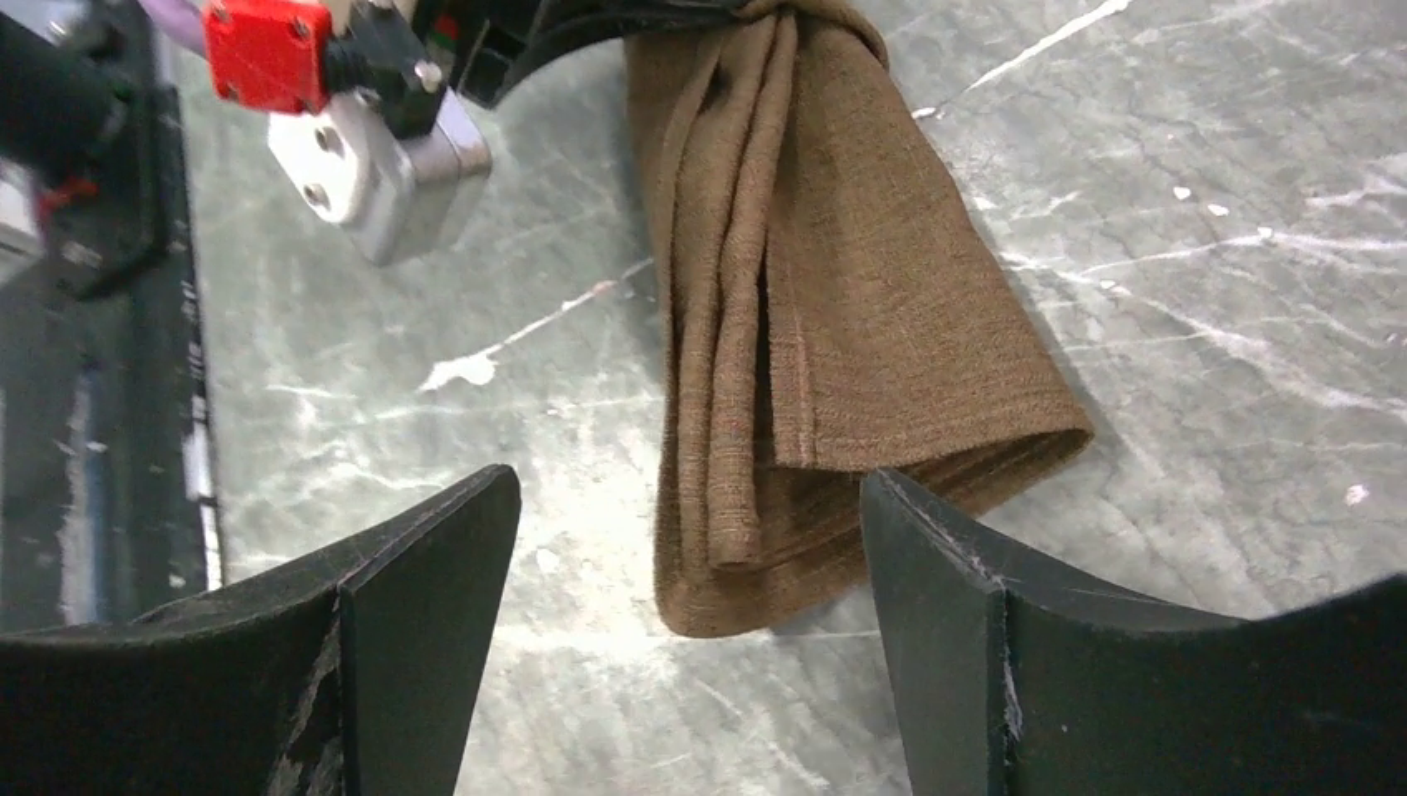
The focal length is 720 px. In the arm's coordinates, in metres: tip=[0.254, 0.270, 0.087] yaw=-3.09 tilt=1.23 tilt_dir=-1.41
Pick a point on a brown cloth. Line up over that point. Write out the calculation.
Brown cloth: pixel (856, 360)
Spot straight below the gripper: (725, 506)
Error right in the picture ≈ 0.030 m
Error up in the picture ≈ 0.043 m
Picture right, in the arm's axes = (cos(yaw), sin(yaw)) = (cos(-3.09), sin(-3.09)) = (-0.999, -0.052)
Picture up, in the arm's axes = (-sin(yaw), cos(yaw)) = (0.052, -0.999)
Move = error right × picture right + error up × picture up = 0.030 × (-0.999, -0.052) + 0.043 × (0.052, -0.999) = (-0.028, -0.045) m
New position = tip + move = (0.254, 0.270) + (-0.028, -0.045) = (0.226, 0.225) m
Length of the move = √((-0.028)² + (-0.045)²) = 0.053 m
Already lined up (within 0.02 m)? 0.053 ≥ 0.02, so no
